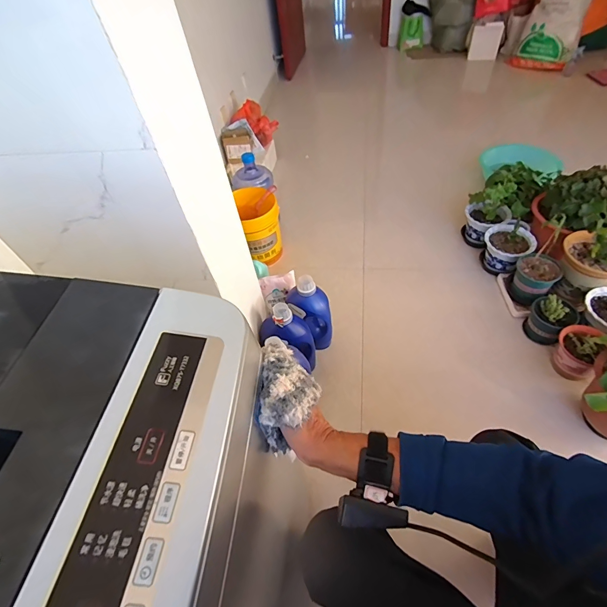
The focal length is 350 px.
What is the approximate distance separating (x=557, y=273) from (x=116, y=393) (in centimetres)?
146.4

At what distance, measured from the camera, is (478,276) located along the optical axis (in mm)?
1507

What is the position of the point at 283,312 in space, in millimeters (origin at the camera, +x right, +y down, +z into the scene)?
(-61, 30, 1059)

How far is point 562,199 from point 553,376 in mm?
677

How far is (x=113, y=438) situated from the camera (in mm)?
276

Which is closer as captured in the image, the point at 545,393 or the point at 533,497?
the point at 533,497

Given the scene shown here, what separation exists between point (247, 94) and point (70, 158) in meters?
2.159

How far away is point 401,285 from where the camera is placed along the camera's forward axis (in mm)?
1534

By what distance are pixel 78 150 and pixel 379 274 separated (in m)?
1.230

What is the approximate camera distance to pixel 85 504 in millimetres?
247

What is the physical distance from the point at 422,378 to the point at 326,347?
14.03 inches

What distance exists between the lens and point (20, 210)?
0.719 m

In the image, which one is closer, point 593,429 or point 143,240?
point 143,240

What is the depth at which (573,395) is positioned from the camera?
3.648 feet

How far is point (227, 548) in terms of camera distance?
0.925 ft

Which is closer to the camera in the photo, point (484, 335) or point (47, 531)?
point (47, 531)

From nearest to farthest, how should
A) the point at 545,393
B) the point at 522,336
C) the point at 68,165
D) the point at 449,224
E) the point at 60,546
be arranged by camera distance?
the point at 60,546 → the point at 68,165 → the point at 545,393 → the point at 522,336 → the point at 449,224

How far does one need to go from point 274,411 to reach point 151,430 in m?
0.120

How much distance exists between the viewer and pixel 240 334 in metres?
0.352

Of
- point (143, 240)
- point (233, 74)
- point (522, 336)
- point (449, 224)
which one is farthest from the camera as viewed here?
point (233, 74)

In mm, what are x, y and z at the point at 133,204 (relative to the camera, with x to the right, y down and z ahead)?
(-317, -183, 663)

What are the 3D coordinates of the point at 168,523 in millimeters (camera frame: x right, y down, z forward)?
(-95, 155, 244)

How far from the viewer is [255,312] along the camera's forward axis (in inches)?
44.60
